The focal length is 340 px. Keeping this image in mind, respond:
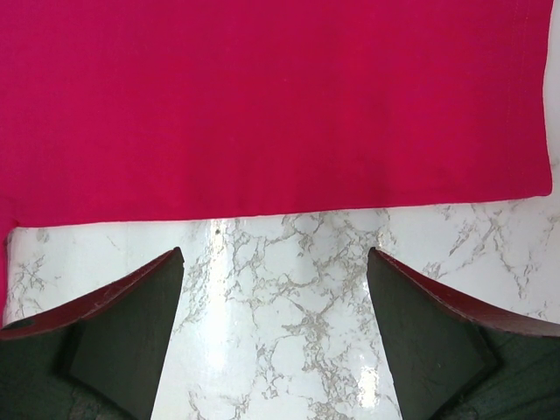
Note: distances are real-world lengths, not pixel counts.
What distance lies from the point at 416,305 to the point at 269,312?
172 millimetres

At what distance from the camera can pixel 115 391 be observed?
0.290 feet

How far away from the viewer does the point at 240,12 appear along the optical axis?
10.01 inches

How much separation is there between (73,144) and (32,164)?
0.042 m

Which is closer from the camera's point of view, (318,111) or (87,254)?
(318,111)

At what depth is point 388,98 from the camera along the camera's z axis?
0.782ft

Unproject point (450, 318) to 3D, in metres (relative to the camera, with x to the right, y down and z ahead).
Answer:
(0.040, 0.025, 0.079)

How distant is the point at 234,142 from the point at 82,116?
13.0 cm

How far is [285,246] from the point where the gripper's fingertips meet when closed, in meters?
0.104

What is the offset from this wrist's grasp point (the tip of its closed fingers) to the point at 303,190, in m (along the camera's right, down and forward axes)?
(0.020, -0.036, 0.100)

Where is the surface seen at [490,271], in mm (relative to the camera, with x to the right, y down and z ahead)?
(144, 41, 230)

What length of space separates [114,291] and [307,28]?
0.226m

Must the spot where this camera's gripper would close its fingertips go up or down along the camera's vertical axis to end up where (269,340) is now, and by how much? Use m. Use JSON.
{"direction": "down", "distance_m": 0.077}

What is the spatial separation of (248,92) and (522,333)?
0.233 m

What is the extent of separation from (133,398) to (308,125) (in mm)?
200

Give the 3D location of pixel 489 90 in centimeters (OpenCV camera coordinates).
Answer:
(14.2, -8.1, 22.8)

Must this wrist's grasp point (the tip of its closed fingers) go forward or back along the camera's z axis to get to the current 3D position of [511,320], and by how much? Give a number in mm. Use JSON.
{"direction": "back", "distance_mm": 75}

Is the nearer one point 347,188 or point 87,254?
point 347,188

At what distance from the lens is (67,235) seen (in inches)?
11.09

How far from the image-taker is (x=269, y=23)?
0.251 m

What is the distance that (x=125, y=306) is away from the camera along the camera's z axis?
0.094 meters

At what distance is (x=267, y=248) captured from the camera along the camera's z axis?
0.255 meters

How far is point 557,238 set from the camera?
0.223m

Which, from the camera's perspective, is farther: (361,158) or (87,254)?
(87,254)

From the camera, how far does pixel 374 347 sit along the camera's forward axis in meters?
0.244
